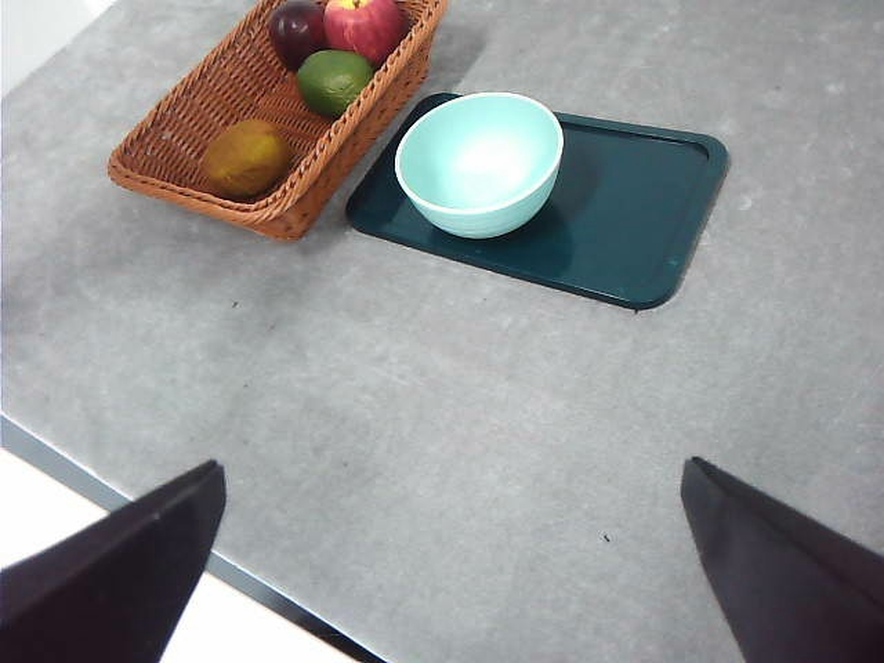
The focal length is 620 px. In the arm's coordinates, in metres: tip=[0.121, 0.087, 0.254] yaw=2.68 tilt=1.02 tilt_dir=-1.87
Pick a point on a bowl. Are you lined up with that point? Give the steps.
Bowl: at (478, 160)
Going straight down, the gripper lands: below the picture
Gap right in the picture ~ -0.033 m
Gap up in the picture ~ 0.349 m
Picture right, in the arm's axes = (cos(yaw), sin(yaw)) = (cos(2.68), sin(2.68)) = (-0.895, 0.445)
Picture up, in the arm's axes = (-sin(yaw), cos(yaw)) = (-0.445, -0.895)
Move = gap right * picture right + gap up * picture up = -0.033 * (-0.895, 0.445) + 0.349 * (-0.445, -0.895) = (-0.126, -0.327) m
Goal = tip + move = (0.121, 0.087) + (-0.126, -0.327) = (-0.005, -0.240) m
Length of the move = sqrt((-0.126)**2 + (-0.327)**2) = 0.350 m
Lined up (within 0.02 m)? 0.350 >= 0.02, so no
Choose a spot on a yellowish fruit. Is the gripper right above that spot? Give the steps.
Yellowish fruit: at (247, 155)
Going straight down, the gripper lands: below the picture
Gap right in the picture ~ -0.212 m
Gap up in the picture ~ 0.357 m
Picture right, in the arm's axes = (cos(yaw), sin(yaw)) = (cos(2.68), sin(2.68)) = (-0.895, 0.445)
Picture up, in the arm's axes = (-sin(yaw), cos(yaw)) = (-0.445, -0.895)
Move = gap right * picture right + gap up * picture up = -0.212 * (-0.895, 0.445) + 0.357 * (-0.445, -0.895) = (0.031, -0.414) m
Goal = tip + move = (0.121, 0.087) + (0.031, -0.414) = (0.152, -0.327) m
Length of the move = sqrt(0.031**2 + (-0.414)**2) = 0.415 m
Lined up (within 0.02 m)? 0.415 >= 0.02, so no
